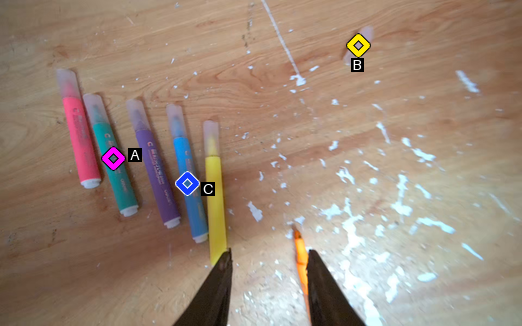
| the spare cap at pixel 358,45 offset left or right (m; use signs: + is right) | 0.10 |
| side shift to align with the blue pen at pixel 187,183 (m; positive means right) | -0.07 |
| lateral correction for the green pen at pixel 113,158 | left |
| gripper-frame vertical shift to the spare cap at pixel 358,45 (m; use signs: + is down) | -0.10 |
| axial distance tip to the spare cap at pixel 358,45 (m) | 0.17 |
